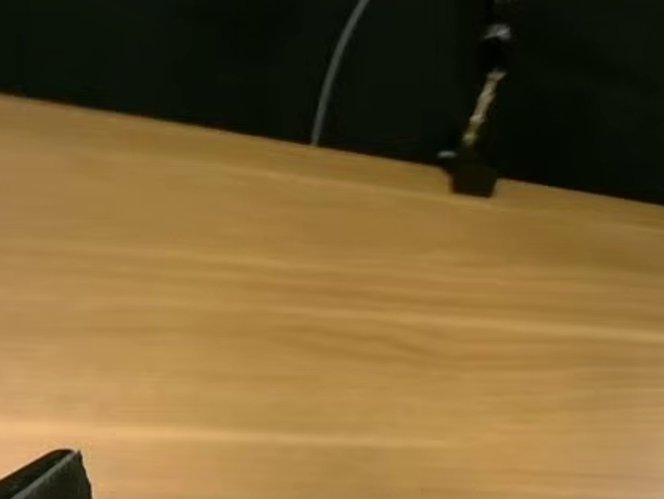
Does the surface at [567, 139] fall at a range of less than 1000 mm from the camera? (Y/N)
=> Y.
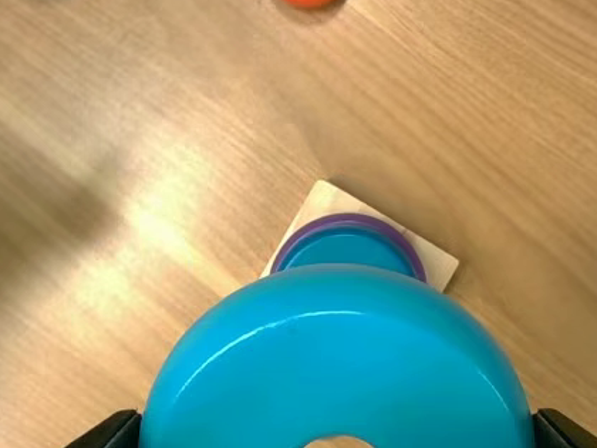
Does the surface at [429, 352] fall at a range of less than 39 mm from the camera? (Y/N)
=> N.
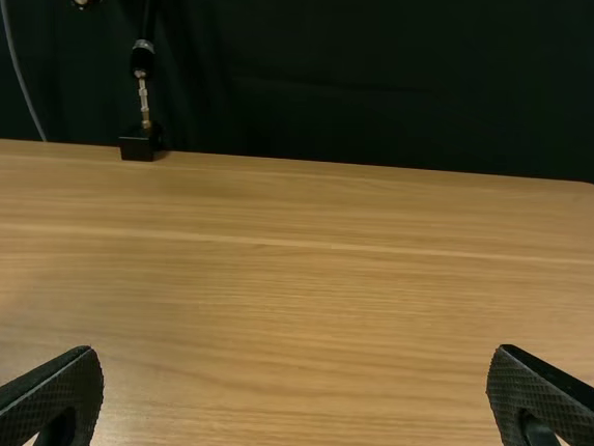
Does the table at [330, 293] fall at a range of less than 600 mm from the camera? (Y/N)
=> Y.
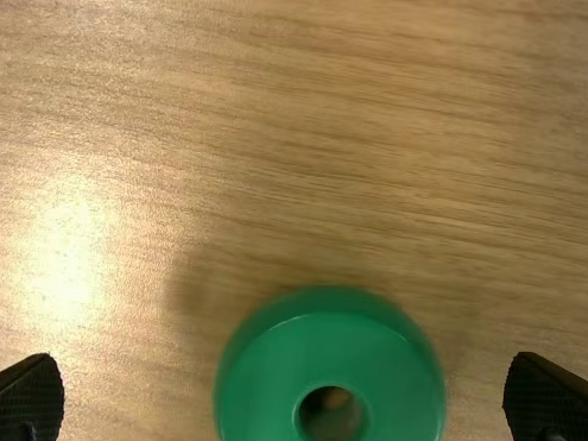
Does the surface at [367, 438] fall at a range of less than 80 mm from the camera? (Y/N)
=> N.
